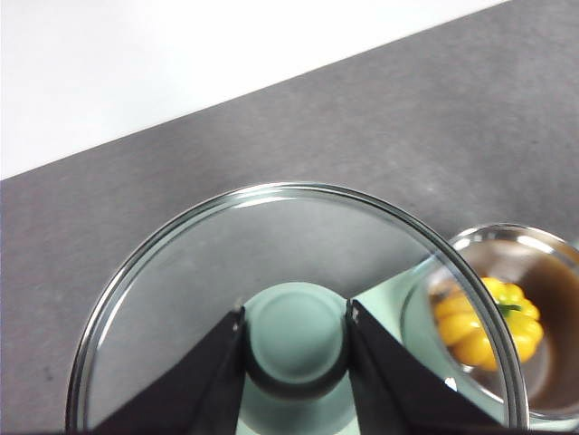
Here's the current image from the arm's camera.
How far away does the point at 384,369 sit from the point where this was shot?
8.4 centimetres.
Please give distance of the point at 142,418 from the point at 327,217.
40.7 centimetres.
Please determine how far apart the pumpkin at pixel 523,332 and the point at 450,267 are.
23.9 centimetres.
